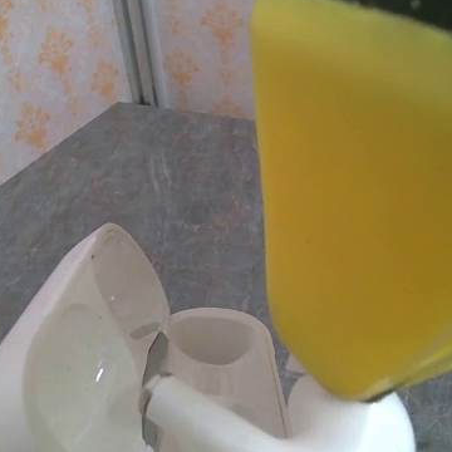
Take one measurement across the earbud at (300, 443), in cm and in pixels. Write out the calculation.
Real size ≈ 2.9 cm
Edge pixels: (188, 443), (414, 443)
Size in the image = 414 − 188 = 226 px
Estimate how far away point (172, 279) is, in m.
0.411
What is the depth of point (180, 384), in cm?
7.6
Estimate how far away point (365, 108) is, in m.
0.037
